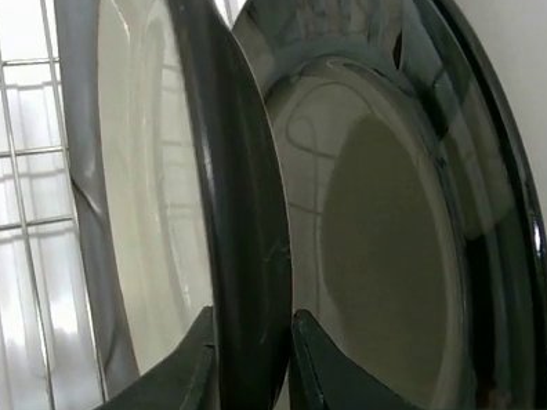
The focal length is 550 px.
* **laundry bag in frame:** No
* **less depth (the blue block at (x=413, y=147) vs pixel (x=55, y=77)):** Not visible
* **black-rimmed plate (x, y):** (x=395, y=180)
